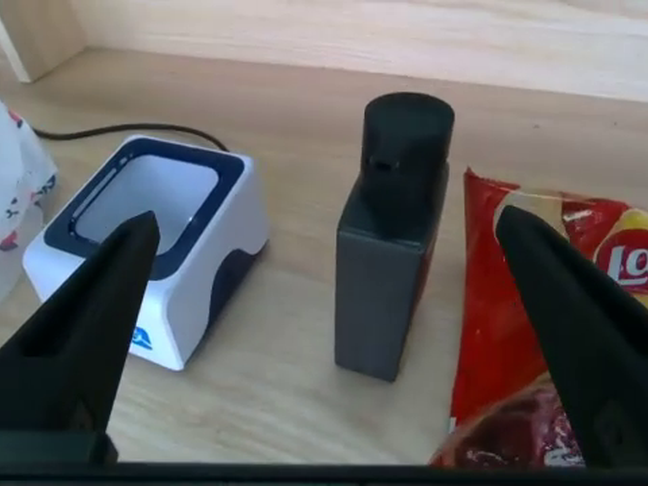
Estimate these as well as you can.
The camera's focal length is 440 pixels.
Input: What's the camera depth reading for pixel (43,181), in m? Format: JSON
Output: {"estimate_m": 0.315}
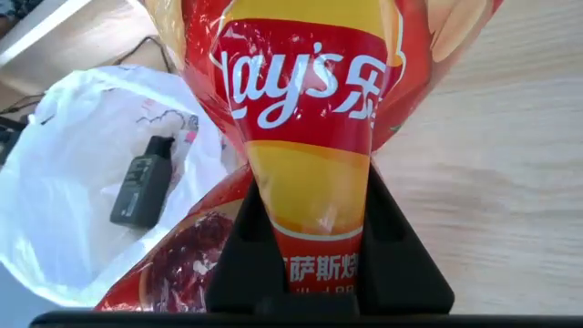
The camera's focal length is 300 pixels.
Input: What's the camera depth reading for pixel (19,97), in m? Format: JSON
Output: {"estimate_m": 0.970}
